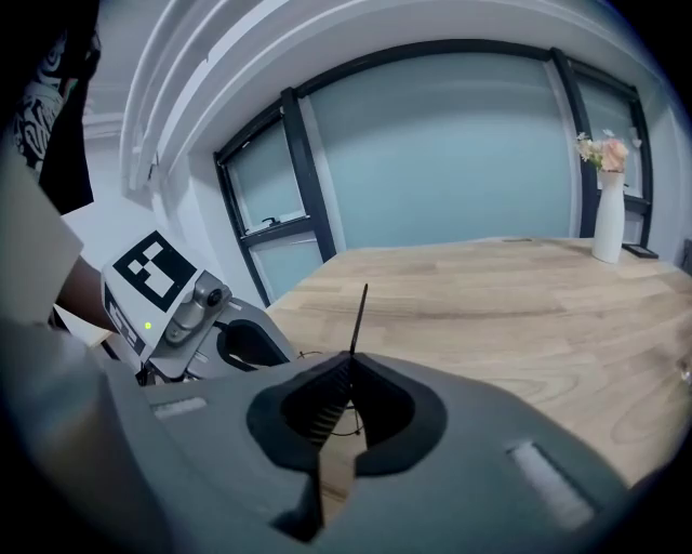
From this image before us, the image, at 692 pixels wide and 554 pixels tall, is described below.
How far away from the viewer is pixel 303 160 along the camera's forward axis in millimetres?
864

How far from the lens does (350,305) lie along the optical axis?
0.323m

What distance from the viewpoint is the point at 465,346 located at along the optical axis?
17.0 cm

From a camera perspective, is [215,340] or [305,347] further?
[305,347]

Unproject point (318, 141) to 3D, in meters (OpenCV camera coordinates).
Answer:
(-0.186, -0.849, 0.872)

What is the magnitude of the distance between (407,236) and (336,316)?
814mm

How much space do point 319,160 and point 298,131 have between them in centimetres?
22.6

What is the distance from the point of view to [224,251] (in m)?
1.283

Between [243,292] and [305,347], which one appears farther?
[243,292]

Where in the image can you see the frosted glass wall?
(454, 162)

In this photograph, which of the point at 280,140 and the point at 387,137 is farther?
the point at 280,140

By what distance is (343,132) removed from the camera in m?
0.805

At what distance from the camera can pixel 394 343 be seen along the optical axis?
0.210 metres

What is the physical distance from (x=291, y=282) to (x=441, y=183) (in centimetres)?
139.5

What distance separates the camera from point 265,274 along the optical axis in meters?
1.570

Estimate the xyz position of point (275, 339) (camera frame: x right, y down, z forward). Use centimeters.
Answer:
(-8.0, 7.3, 16.5)

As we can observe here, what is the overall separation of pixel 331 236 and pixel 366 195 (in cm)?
35.0

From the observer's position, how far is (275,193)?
3.774 feet
